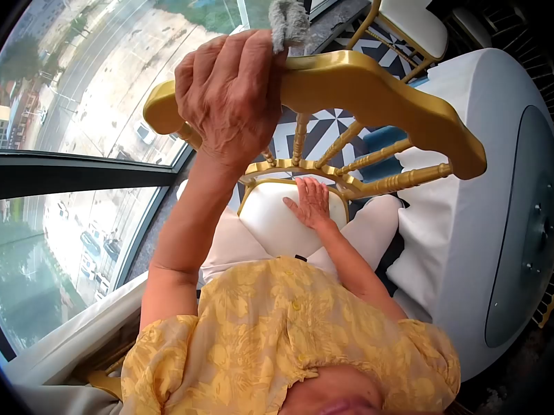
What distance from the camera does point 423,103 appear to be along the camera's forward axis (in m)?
0.161

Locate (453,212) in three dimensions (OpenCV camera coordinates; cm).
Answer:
(37.8, 1.4, 33.9)

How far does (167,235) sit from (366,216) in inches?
22.42

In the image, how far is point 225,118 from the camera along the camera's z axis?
159 millimetres

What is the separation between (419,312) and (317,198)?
0.482 meters

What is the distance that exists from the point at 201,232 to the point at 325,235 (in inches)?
13.95

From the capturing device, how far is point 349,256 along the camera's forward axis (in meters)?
0.470

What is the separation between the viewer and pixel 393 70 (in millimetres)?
962

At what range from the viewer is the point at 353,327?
231 millimetres

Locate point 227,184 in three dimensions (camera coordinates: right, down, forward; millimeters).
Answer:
(-54, -25, 225)

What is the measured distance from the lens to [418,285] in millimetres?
457

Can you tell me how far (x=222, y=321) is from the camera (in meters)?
0.231

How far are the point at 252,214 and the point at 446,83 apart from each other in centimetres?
78.2

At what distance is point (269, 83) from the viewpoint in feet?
0.494

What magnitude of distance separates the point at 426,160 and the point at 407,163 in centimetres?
6.6

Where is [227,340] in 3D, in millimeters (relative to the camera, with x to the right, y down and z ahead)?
(-59, 157, 208)

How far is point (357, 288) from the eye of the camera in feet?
1.395
